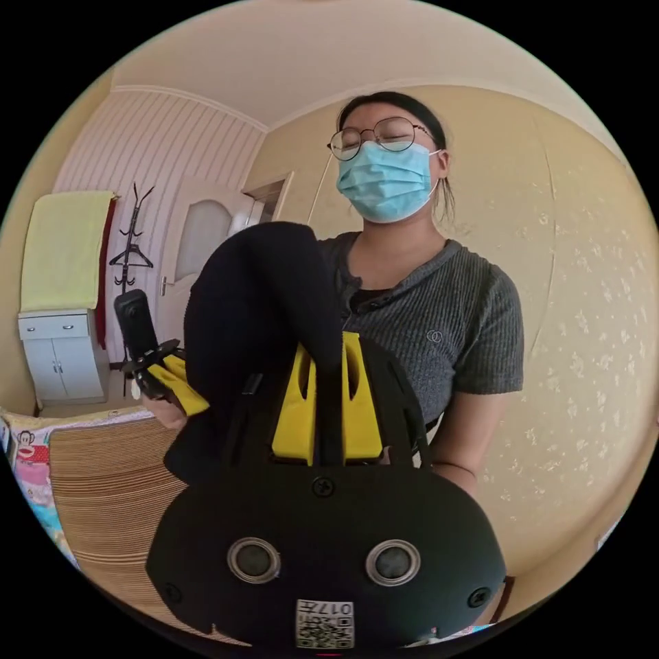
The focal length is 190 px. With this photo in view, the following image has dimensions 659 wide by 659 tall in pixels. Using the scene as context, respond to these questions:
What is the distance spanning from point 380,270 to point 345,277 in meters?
0.060

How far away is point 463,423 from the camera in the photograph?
236mm

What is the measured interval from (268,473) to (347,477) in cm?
2.4

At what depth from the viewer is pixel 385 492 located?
44 mm

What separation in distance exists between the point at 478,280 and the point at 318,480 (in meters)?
0.311

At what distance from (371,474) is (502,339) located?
275 millimetres

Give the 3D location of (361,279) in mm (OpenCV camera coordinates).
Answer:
(46, -94, 316)

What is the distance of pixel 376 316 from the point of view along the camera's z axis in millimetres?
265

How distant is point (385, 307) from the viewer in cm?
26.4

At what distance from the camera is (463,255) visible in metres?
0.255

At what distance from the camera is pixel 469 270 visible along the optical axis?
0.790 ft

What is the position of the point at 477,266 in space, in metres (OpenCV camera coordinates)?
(0.224, -0.107, 0.240)

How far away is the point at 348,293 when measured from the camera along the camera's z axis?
0.308 m

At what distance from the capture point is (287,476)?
4.8cm

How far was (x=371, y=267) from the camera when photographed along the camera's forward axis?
31.3 centimetres

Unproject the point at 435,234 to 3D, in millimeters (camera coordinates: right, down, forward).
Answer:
(174, -172, 278)
